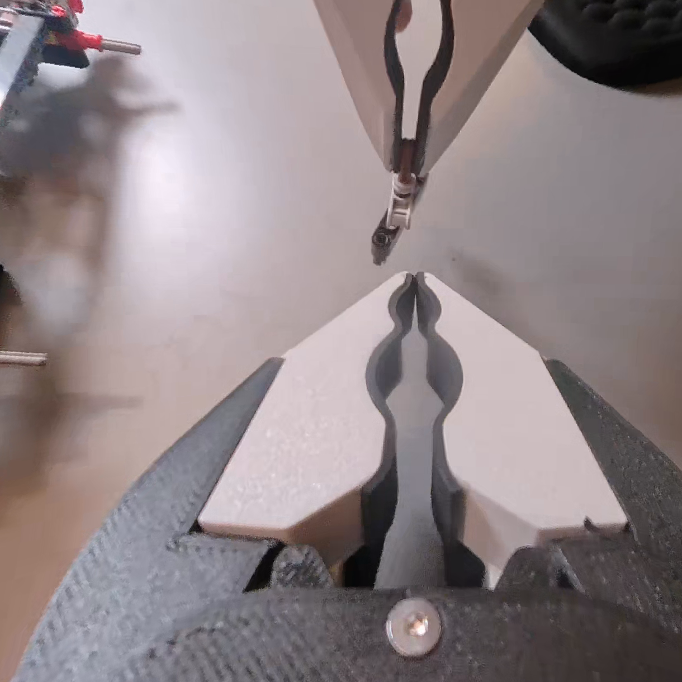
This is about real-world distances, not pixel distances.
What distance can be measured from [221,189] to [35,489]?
0.133 metres

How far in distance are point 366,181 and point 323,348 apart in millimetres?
130

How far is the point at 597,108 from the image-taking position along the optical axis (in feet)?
0.683

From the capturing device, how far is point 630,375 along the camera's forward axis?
6.36 inches

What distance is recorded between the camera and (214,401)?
0.178 m

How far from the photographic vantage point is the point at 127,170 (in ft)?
0.723

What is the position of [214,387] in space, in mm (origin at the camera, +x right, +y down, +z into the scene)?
(-45, 16, 180)

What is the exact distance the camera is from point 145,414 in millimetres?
179

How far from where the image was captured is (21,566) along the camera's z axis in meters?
0.166

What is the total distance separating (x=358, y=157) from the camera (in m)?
0.212

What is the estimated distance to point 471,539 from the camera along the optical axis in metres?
0.072

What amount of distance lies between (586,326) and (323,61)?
191 mm

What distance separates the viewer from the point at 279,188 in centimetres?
21.0

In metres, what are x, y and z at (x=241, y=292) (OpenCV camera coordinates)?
(-0.038, -0.021, 0.193)

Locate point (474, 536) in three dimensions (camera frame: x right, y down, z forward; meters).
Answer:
(0.022, 0.031, 0.071)

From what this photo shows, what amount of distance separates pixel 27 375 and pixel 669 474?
0.206m
